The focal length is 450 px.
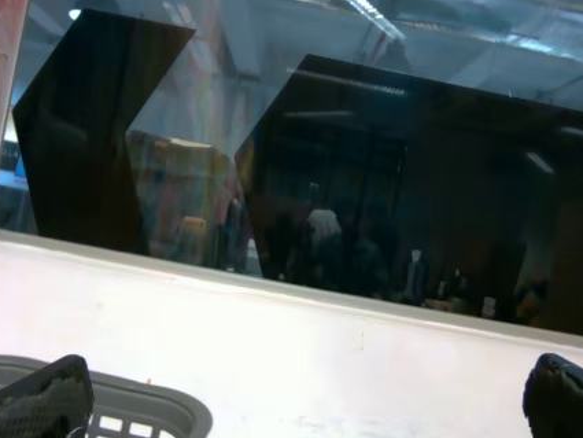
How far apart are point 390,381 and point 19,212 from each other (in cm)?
73.5

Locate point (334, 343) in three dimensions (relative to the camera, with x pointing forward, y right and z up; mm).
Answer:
(783, 75, -221)

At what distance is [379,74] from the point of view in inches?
31.90

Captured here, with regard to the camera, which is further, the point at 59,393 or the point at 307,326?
the point at 307,326

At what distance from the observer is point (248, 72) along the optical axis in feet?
2.672

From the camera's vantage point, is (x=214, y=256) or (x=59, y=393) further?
(x=214, y=256)

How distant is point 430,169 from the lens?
0.813 m

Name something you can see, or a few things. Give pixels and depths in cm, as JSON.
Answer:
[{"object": "grey basket", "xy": [135, 402], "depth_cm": 49.3}]

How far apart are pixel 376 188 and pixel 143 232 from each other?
1.421ft

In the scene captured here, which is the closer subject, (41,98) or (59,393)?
(59,393)

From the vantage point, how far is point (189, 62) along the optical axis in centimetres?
81.5

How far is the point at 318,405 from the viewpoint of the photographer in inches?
30.78

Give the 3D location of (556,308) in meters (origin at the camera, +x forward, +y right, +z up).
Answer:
(0.816, 0.496, -0.167)

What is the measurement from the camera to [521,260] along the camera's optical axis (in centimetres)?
81.4

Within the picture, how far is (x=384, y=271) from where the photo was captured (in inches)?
32.02

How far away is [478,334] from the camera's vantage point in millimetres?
787

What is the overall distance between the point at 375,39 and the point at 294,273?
45.1cm

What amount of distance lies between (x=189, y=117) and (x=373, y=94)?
0.338 metres
